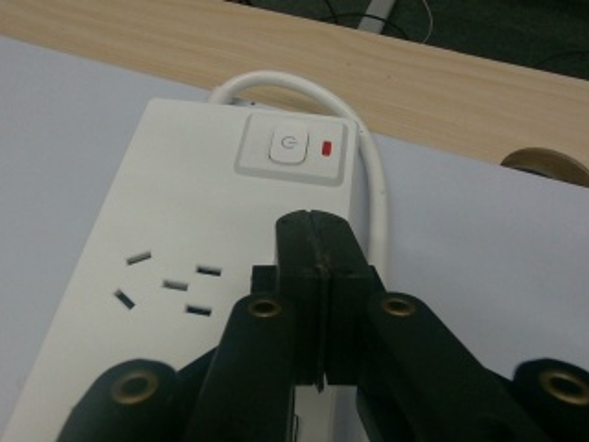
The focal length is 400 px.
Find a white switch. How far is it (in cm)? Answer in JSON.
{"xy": [291, 131], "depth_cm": 14.8}
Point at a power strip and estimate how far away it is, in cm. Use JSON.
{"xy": [227, 166], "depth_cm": 14.4}
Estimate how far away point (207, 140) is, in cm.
15.0
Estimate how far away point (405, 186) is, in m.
0.166
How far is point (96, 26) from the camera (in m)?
0.255
